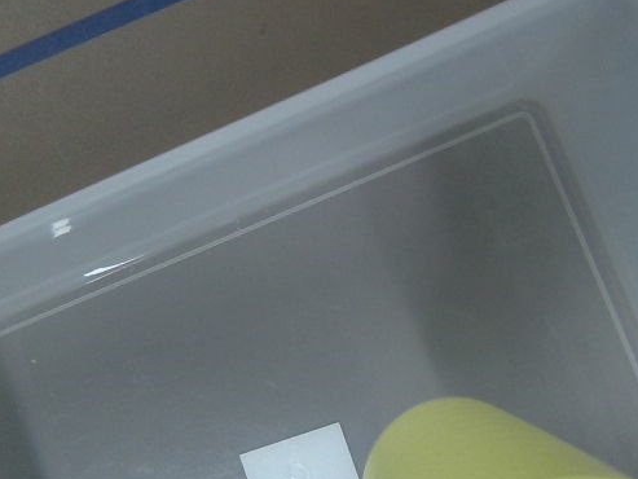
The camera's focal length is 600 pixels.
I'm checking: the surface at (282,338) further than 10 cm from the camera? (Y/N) Y.
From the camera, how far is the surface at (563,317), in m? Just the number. 0.243
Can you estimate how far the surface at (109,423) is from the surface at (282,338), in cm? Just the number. 8.5
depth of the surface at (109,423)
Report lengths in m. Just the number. 0.264
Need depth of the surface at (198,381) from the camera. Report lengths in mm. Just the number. 259
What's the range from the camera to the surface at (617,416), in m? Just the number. 0.241
